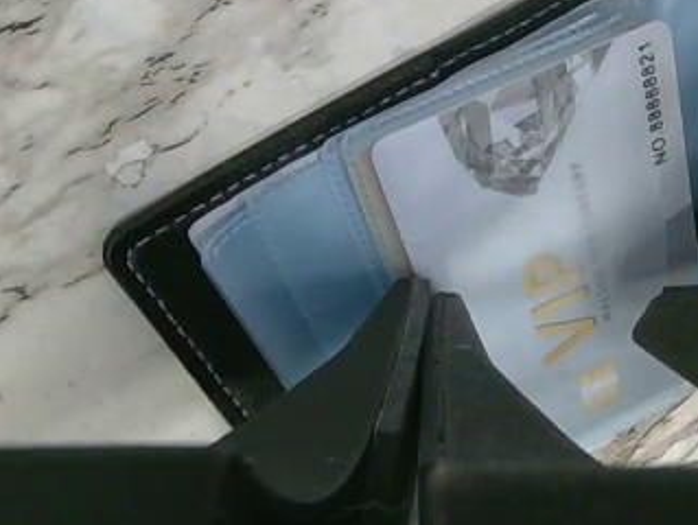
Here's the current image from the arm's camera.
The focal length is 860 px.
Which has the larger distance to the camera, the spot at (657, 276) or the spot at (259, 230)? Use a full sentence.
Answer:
Comparing how far the spot at (657, 276) and the spot at (259, 230) are from the camera, the farther is the spot at (657, 276).
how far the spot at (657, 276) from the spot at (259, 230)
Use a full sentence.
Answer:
The direct distance between the spot at (657, 276) and the spot at (259, 230) works out to 8 cm.
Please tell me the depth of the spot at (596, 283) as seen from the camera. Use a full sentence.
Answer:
Along the camera's viewing axis, the spot at (596, 283) is 16 cm out.
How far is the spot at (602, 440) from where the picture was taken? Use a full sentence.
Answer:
Along the camera's viewing axis, the spot at (602, 440) is 19 cm out.
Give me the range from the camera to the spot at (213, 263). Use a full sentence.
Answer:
The z-distance from the camera to the spot at (213, 263) is 14 cm.
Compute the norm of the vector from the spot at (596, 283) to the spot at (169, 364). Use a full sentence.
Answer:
The Euclidean distance from the spot at (596, 283) to the spot at (169, 364) measures 8 cm.
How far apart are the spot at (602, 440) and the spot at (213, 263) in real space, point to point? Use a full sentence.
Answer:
Going straight from the spot at (602, 440) to the spot at (213, 263) covers 11 cm.
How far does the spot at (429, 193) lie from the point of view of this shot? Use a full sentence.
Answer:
Looking through the camera, the spot at (429, 193) is about 14 cm away.
